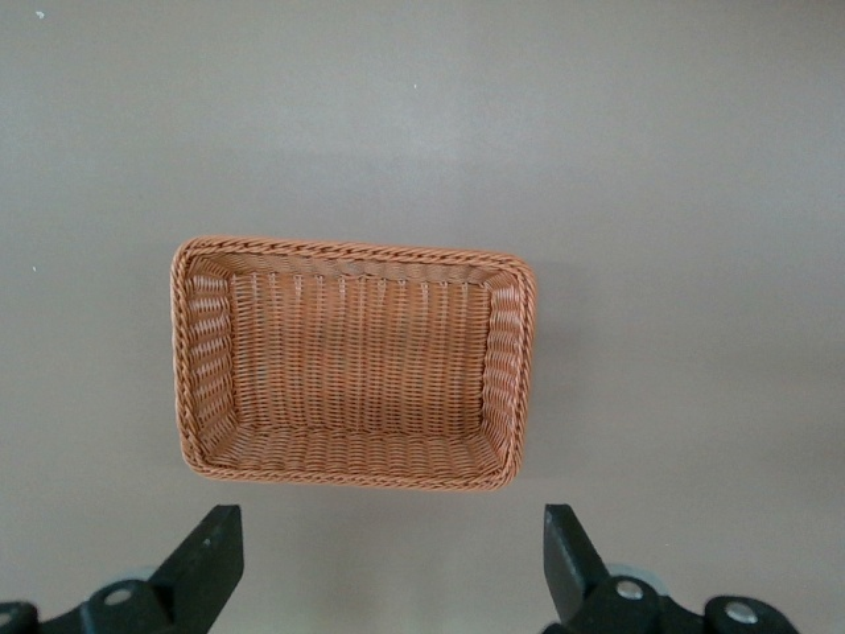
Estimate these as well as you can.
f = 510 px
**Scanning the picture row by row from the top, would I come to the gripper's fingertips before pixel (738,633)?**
yes

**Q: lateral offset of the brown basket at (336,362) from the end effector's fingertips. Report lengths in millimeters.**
left by 86

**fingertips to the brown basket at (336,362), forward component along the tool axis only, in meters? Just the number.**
0.379

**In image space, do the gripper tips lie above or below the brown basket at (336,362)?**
below

